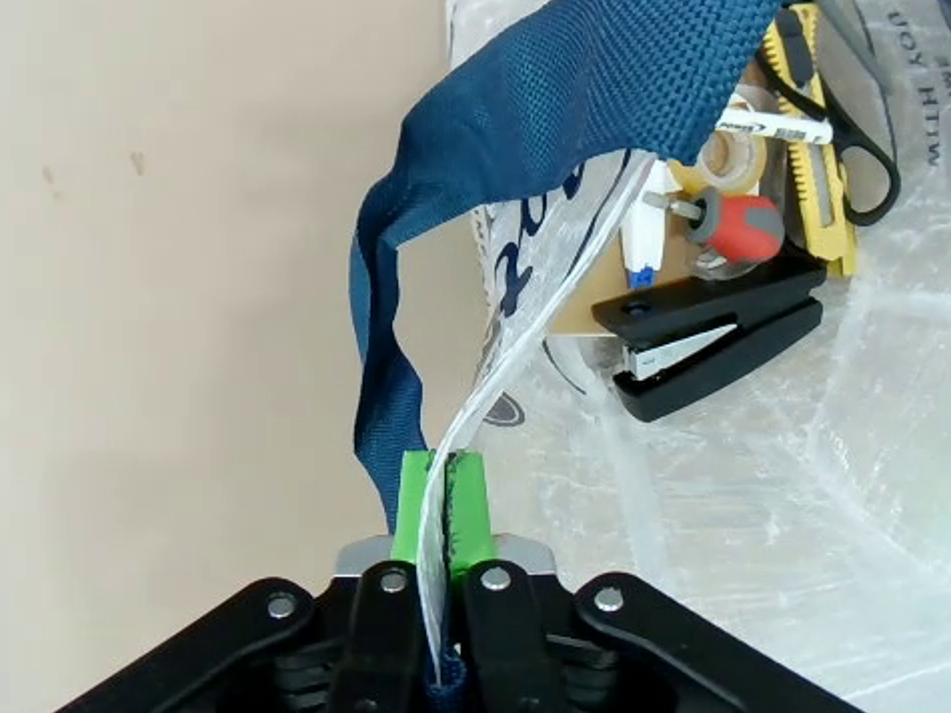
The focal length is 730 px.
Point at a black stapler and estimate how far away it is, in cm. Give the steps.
Location: (691, 335)
Endpoints: (704, 278), (737, 379)
Span in pixels = √((737 - 704)² + (379 - 278)²) = 106 px
True span ≈ 5.0 cm
Depth = focal length × true span / span in pixels = 730 × 5.0 / 106 = 34.4 cm
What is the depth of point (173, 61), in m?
0.34
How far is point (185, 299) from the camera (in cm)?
37.1
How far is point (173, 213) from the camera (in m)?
0.36
